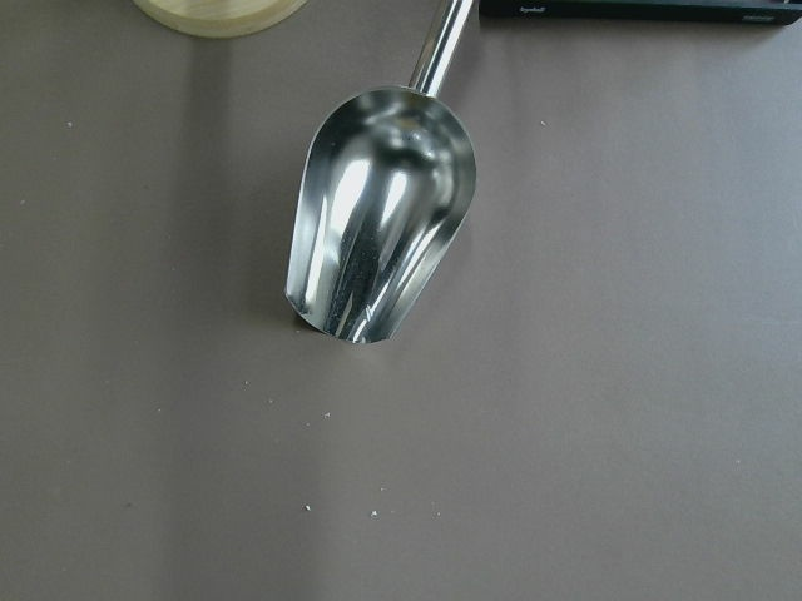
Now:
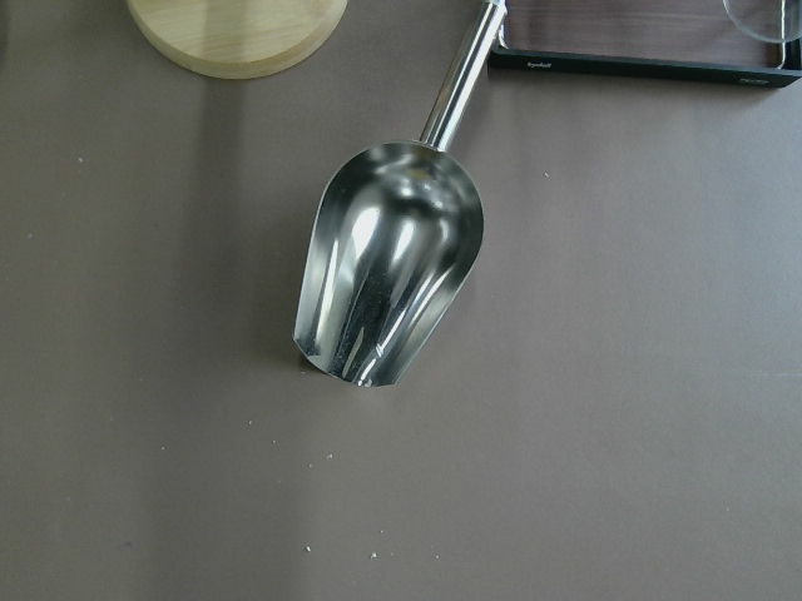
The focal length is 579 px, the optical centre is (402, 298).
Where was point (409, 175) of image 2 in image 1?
[399, 126]
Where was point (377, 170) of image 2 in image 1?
[366, 121]
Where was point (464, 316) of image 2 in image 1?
[460, 270]
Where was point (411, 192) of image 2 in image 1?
[402, 143]
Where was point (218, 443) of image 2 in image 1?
[215, 405]
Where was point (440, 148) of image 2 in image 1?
[429, 93]
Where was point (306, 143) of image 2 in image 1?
[295, 100]
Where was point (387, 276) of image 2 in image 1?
[380, 231]
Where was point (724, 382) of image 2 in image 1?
[733, 331]
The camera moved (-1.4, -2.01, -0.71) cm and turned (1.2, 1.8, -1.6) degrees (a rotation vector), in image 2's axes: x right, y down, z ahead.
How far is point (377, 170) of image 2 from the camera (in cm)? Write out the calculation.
In image 1: (366, 121)
Lens distortion: small
Corrected for the turn = (366, 121) rotated by (-1.2, -1.8, 1.6) degrees = (353, 133)
Disparity in y = 133 - 170 = -37 px
Pixels from centre = 133 - 298 = -165 px
Depth = (focal length · move down - pixels from centre · move ahead) / disparity = (579 · (-2.01) - (-165) · (-0.71)) / (-37) = (-1163.79 - 117.15) / (-37) = -1280.94 / (-37) = 34.6 cm
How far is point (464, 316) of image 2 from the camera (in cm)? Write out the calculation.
In image 1: (460, 270)
Lens distortion: small
Corrected for the turn = (460, 270) rotated by (-1.2, -1.8, 1.6) degrees = (442, 284)
Disparity in y = 284 - 316 = -32 px
Pixels from centre = 284 - 298 = -14 px
Depth = (focal length · move down - pixels from centre · move ahead) / disparity = (579 · (-2.01) - (-14) · (-0.71)) / (-32) = (-1163.79 - 9.94) / (-32) = -1173.73 / (-32) = 36.7 cm
